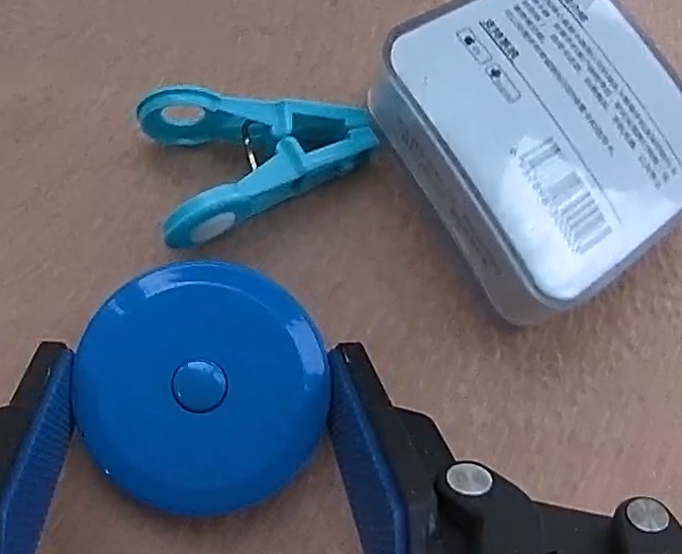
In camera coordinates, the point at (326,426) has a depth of 12.9cm.
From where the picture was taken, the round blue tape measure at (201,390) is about 11.1cm away.
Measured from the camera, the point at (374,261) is 14.0cm away.
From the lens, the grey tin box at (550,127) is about 12.5cm away.
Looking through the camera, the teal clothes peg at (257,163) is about 13.6cm away.
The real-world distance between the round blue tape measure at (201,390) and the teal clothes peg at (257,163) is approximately 5.3cm.
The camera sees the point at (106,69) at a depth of 14.2cm.
